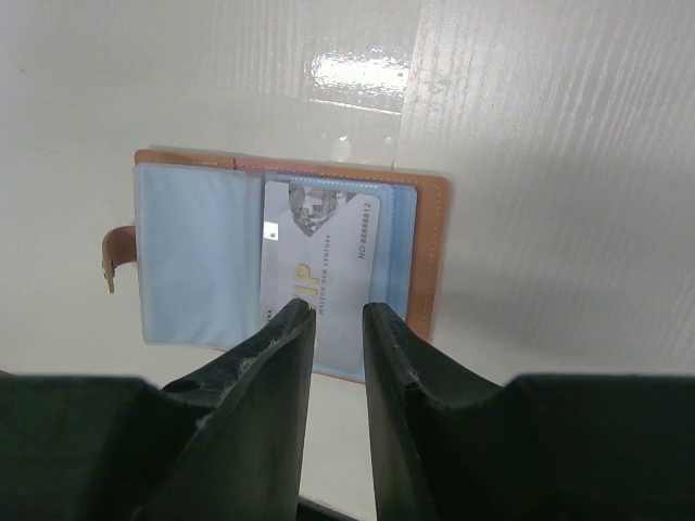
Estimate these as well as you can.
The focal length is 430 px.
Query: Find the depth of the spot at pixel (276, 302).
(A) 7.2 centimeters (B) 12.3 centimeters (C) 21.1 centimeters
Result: C
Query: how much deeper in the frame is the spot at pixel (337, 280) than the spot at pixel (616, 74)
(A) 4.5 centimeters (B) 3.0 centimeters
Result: A
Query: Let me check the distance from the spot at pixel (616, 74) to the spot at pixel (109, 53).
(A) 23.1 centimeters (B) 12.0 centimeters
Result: A
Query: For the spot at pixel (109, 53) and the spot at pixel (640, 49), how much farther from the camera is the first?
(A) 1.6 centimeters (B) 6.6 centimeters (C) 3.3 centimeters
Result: B
